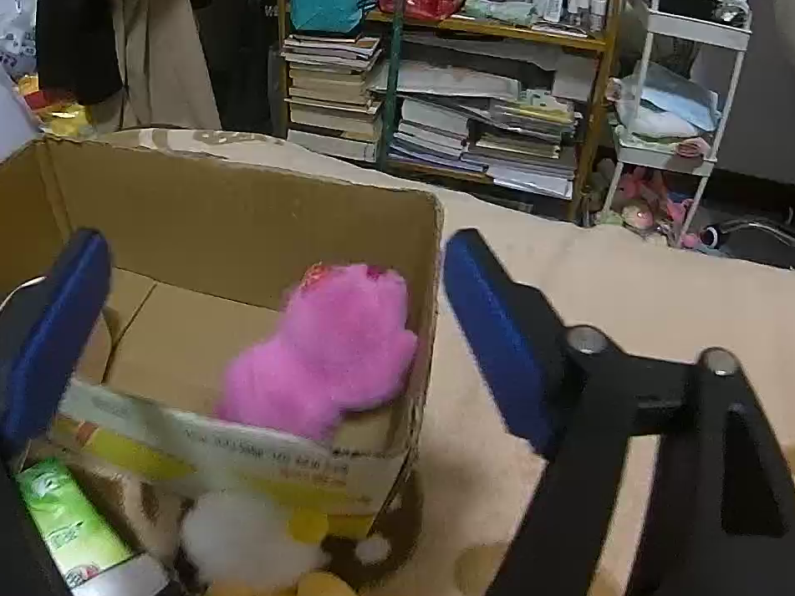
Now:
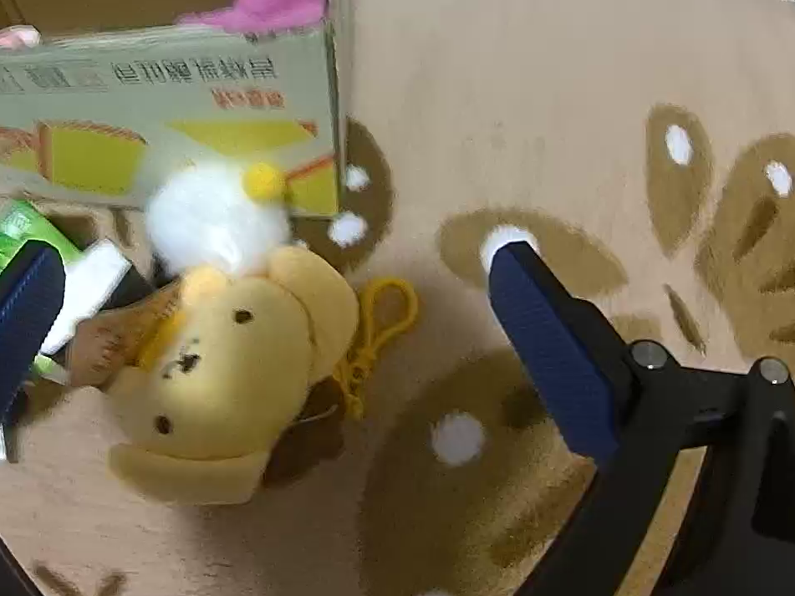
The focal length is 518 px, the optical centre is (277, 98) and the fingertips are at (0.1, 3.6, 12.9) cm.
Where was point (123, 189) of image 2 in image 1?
[161, 479]
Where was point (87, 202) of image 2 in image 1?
[118, 471]
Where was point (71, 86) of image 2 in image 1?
[133, 419]
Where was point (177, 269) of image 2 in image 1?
[207, 579]
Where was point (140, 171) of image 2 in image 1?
[184, 479]
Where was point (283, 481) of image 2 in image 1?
out of view
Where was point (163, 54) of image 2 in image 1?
[241, 439]
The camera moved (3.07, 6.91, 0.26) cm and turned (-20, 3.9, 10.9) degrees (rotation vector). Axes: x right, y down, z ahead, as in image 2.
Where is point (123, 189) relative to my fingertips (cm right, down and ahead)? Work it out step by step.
In image 1: (161, 479)
Lens distortion: too large to triangulate
Estimated depth ≈ 23.2 cm
Right of the camera ≈ -7.2 cm
Down from the camera ≈ 4.2 cm
Offset = (right, down, depth) - fingertips = (-7.2, 4.2, 23.2) - (0.1, 3.6, 12.9) = (-7.3, 0.6, 10.3) cm
Would closing now pinch that exact spot? no
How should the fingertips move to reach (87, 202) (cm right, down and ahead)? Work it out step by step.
In image 1: (118, 471)
Lens distortion: too large to triangulate
Estimated depth ≈ 25.1 cm
Right of the camera ≈ -9.8 cm
Down from the camera ≈ 5.4 cm
Offset = (right, down, depth) - fingertips = (-9.8, 5.4, 25.1) - (0.1, 3.6, 12.9) = (-9.9, 1.8, 12.2) cm
Would closing now pinch that exact spot? no
